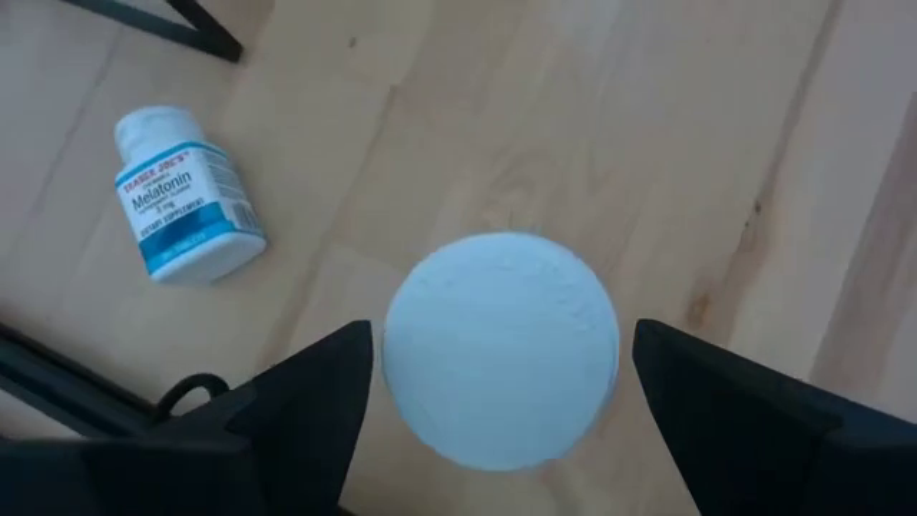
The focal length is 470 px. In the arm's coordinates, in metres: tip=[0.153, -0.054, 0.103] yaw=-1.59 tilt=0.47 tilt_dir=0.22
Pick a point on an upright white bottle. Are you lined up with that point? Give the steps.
Upright white bottle: at (500, 349)
Spot straight below the gripper: (505, 343)
Gap right in the picture ≈ -0.001 m
Gap up in the picture ≈ -0.001 m
Picture right, in the arm's axes = (cos(yaw), sin(yaw)) = (cos(-1.59), sin(-1.59)) = (-0.019, -1.000)
Picture up, in the arm's axes = (-sin(yaw), cos(yaw)) = (1.000, -0.019)
Move = gap right × picture right + gap up × picture up = -0.001 × (-0.019, -1.000) + (-0.001) × (1.000, -0.019) = (-0.001, 0.001) m
Target = tip + move = (0.153, -0.054) + (-0.001, 0.001) = (0.152, -0.053) m
Distance to move = √((-0.001)² + 0.001²) = 0.001 m
Lined up (within 0.02 m)? 0.001 < 0.02, so yes
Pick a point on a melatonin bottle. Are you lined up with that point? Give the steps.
Melatonin bottle: at (182, 215)
Spot straight below the gripper: (505, 343)
Gap right in the picture ≈ -0.155 m
Gap up in the picture ≈ 0.053 m
Picture right, in the arm's axes = (cos(yaw), sin(yaw)) = (cos(-1.59), sin(-1.59)) = (-0.019, -1.000)
Picture up, in the arm's axes = (-sin(yaw), cos(yaw)) = (1.000, -0.019)
Move = gap right × picture right + gap up × picture up = -0.155 × (-0.019, -1.000) + 0.053 × (1.000, -0.019) = (0.056, 0.154) m
Target = tip + move = (0.153, -0.054) + (0.056, 0.154) = (0.209, 0.100) m
Distance to move = √(0.056² + 0.154²) = 0.164 m
Lined up (within 0.02 m)? 0.164 ≥ 0.02, so no
